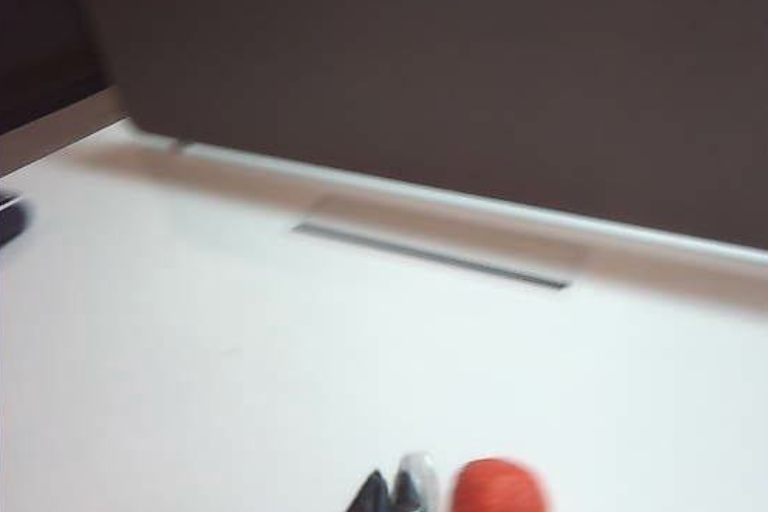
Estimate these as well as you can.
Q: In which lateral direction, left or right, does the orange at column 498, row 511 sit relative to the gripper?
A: Hmm, right.
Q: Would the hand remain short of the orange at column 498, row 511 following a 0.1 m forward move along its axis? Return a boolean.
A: True
